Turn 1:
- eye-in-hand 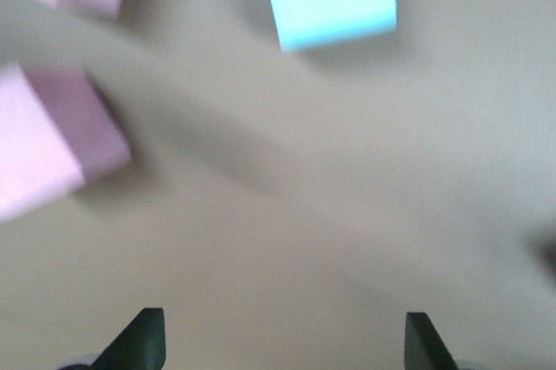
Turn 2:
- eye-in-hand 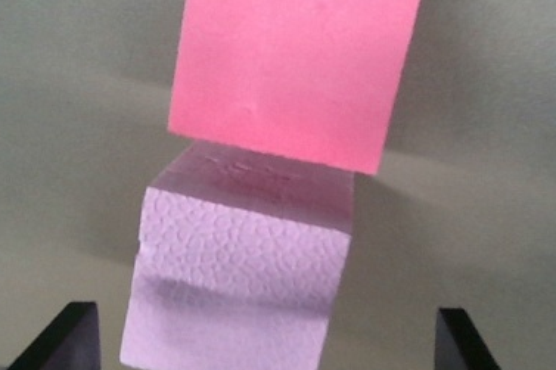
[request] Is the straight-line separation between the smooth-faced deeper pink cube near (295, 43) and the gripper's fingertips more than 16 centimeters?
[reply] nope
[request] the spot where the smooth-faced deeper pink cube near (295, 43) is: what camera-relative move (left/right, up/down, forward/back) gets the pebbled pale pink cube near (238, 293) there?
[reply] right 1.7 centimeters, then up 7.1 centimeters, then back 1.4 centimeters
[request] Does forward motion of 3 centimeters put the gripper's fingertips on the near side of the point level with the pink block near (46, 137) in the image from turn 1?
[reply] yep
